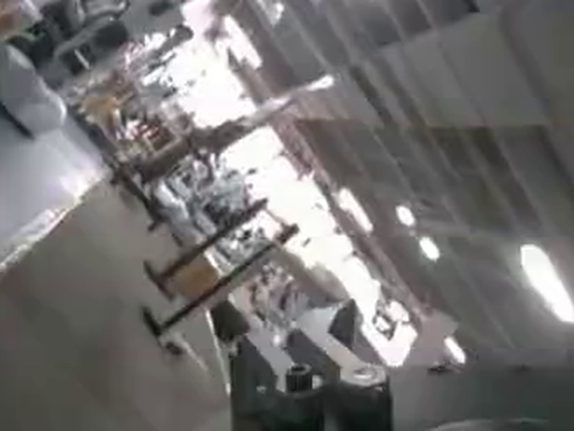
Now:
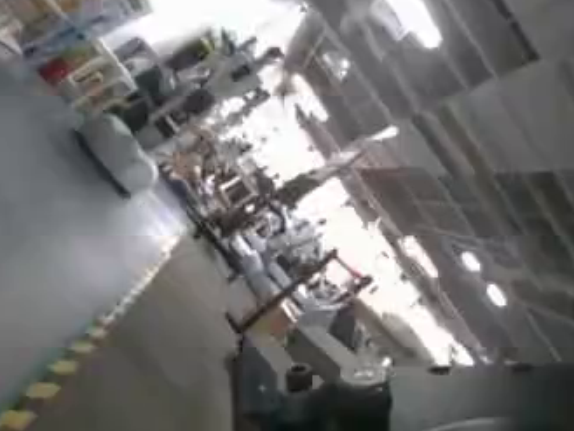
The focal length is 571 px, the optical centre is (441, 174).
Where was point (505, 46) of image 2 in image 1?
out of view
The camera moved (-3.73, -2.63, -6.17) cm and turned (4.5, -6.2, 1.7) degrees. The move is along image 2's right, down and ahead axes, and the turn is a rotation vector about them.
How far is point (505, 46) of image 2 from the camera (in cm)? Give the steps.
Match in image 1: out of view, so can't triangulate
Estimated depth ≈ 522.1 cm
